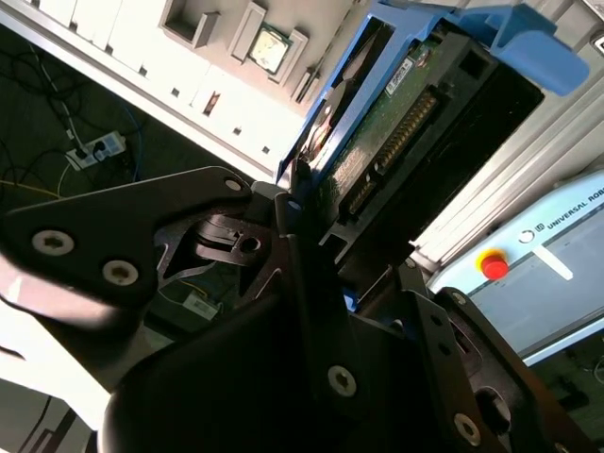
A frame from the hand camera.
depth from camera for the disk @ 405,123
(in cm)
10.3 centimeters

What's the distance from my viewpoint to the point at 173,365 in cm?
6.1 centimeters

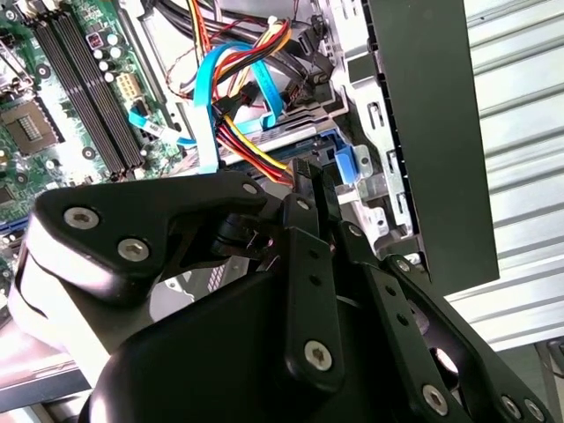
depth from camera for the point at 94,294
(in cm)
6.9 centimeters

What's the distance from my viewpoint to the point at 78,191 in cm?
7.7 centimeters

